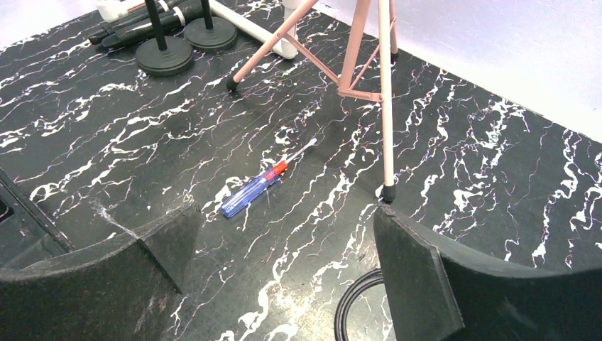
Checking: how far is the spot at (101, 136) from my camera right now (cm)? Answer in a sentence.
From the viewpoint of this photo, the spot at (101, 136) is 50.3 cm away.
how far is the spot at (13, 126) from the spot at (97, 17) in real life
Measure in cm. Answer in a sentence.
Going straight from the spot at (97, 17) to the spot at (13, 126) covers 33.3 cm.
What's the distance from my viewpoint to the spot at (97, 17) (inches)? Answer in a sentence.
The camera is separated from the spot at (97, 17) by 27.1 in.
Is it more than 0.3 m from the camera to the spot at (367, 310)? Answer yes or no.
Yes.
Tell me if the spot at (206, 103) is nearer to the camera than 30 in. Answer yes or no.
Yes.
